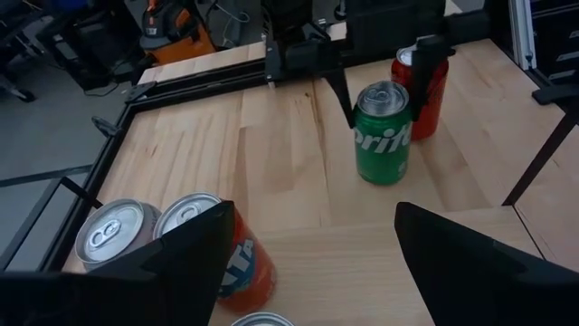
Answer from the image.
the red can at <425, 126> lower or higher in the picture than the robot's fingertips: Higher.
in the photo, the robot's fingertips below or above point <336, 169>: Below.
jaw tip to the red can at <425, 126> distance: 34.6 cm.
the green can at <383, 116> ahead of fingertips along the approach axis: 20.5 cm.
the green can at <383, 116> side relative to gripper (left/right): Right.
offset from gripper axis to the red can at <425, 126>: Right by 17.3 cm, down by 3.1 cm.
